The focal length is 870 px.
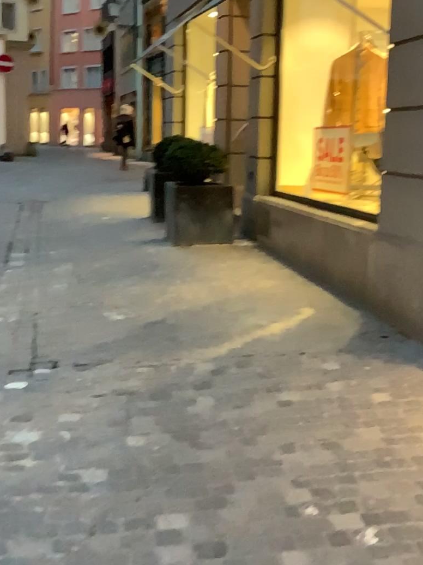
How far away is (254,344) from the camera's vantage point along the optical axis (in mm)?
4850

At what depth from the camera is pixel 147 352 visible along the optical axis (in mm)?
4683

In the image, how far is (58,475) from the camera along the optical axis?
3143mm

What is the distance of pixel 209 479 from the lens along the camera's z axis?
10.2ft

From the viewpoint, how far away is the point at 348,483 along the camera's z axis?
3078 mm

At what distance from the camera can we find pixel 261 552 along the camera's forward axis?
2.60 meters

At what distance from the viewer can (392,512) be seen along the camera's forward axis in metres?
2.85
